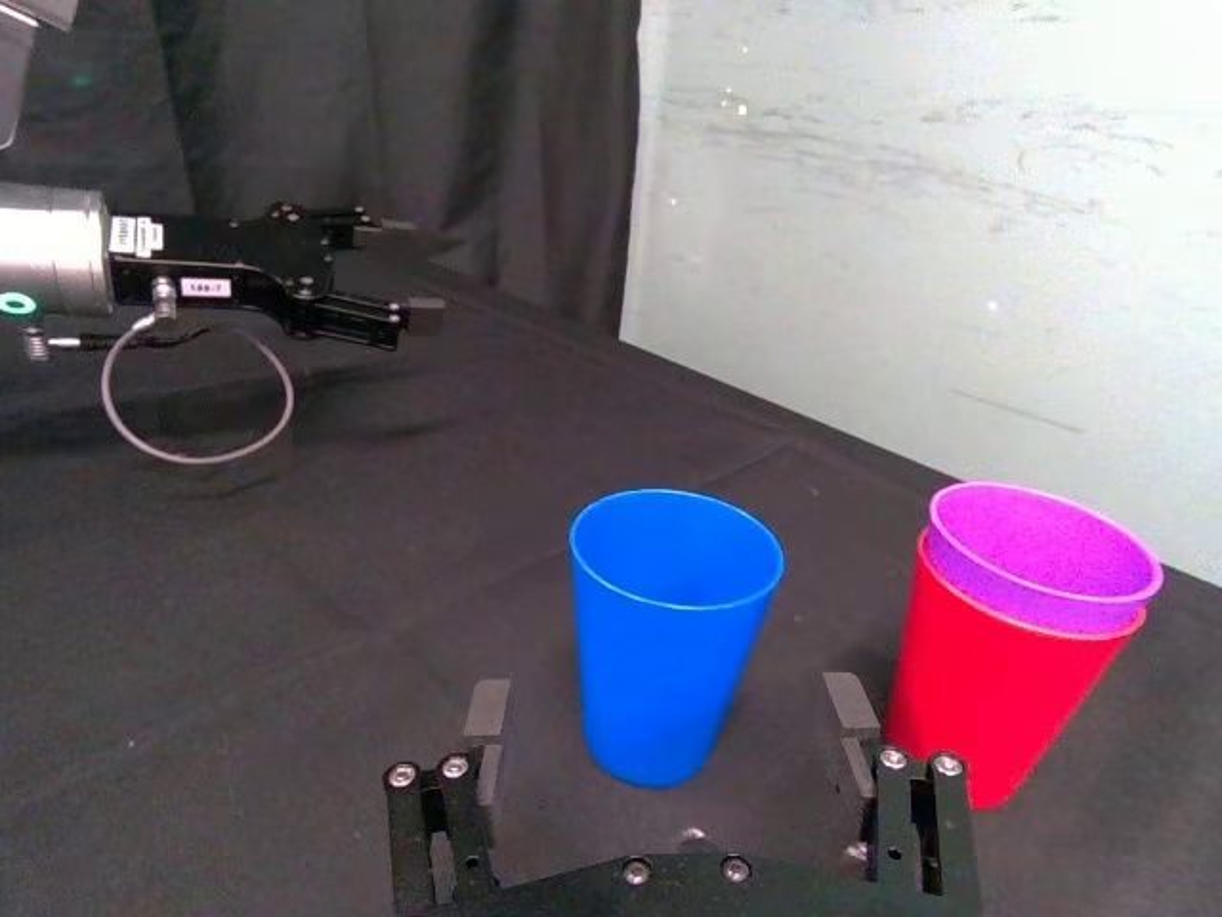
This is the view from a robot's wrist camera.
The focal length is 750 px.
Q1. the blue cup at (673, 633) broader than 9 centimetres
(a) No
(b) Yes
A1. (a) No

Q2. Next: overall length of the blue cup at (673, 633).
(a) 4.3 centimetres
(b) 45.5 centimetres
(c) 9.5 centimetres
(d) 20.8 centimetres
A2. (c) 9.5 centimetres

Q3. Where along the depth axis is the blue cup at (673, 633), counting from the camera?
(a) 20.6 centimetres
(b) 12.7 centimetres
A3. (a) 20.6 centimetres

